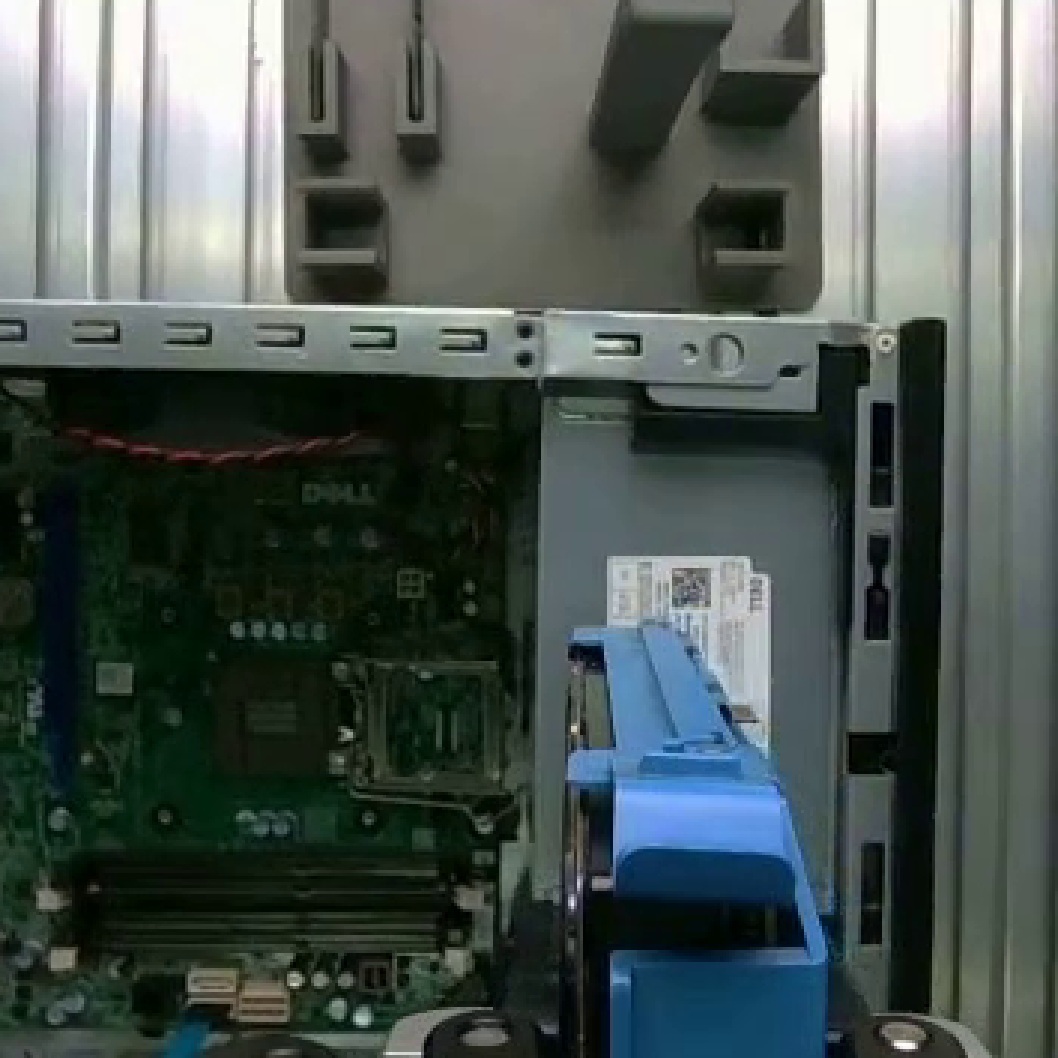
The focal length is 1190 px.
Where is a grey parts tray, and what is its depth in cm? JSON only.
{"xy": [578, 124], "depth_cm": 45.4}
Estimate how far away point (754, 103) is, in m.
0.44
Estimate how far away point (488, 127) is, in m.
0.45
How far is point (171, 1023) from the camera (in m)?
0.43
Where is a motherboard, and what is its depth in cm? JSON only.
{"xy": [180, 730], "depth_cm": 43.4}
